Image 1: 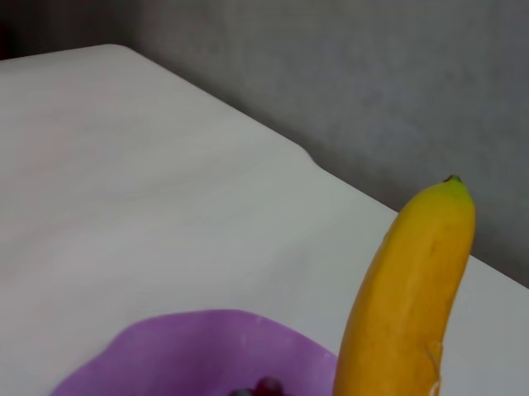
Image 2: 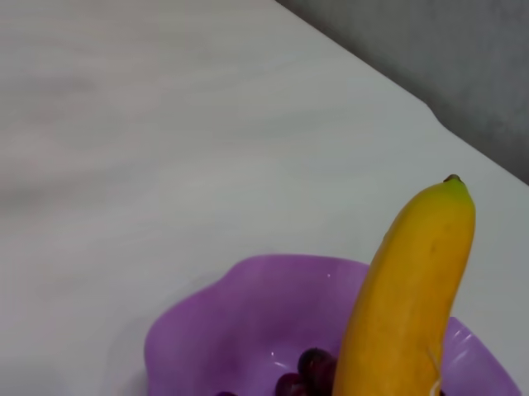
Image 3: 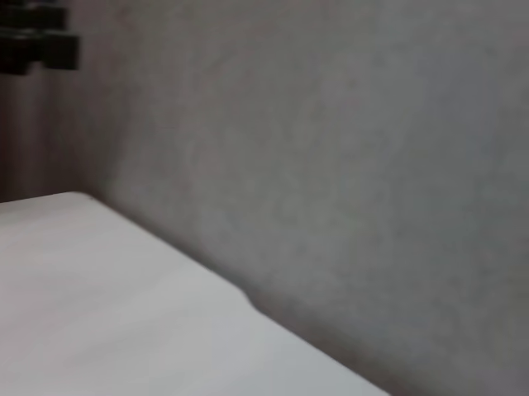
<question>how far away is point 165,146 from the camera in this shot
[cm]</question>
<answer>90.9</answer>
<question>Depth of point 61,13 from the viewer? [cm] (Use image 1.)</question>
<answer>108.2</answer>
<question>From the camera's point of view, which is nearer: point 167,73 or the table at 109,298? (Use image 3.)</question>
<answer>table at 109,298</answer>
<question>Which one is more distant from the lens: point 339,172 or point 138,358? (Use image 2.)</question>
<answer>point 339,172</answer>
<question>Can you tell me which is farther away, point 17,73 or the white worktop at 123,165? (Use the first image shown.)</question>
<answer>point 17,73</answer>
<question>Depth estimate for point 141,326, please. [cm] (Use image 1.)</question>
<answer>34.4</answer>
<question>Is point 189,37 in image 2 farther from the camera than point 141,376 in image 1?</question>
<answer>yes</answer>
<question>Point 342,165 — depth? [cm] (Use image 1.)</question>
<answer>72.2</answer>
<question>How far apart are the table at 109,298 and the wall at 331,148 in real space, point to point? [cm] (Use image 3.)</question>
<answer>36.9</answer>
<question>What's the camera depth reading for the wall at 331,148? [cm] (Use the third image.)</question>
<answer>70.2</answer>
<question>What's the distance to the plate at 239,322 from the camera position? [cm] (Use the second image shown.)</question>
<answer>30.5</answer>
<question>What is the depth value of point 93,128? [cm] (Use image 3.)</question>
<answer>102.4</answer>
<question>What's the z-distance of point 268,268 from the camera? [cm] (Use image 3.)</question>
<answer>79.6</answer>
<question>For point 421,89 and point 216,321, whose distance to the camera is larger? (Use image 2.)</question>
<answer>point 421,89</answer>
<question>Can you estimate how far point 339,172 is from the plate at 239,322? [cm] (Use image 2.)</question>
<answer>24.3</answer>
